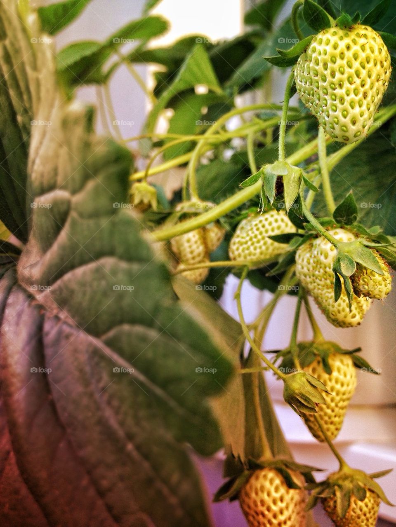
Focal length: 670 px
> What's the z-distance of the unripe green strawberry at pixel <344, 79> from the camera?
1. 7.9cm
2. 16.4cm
2.
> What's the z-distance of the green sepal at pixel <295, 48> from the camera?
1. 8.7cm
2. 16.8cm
2.
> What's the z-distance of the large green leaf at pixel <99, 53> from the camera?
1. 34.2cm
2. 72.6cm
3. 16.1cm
1.
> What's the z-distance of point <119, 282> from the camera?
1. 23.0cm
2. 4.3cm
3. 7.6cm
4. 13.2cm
4.
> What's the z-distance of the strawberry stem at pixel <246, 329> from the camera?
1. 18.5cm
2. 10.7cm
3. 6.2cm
1.
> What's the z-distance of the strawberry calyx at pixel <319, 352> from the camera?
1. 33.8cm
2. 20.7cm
2.
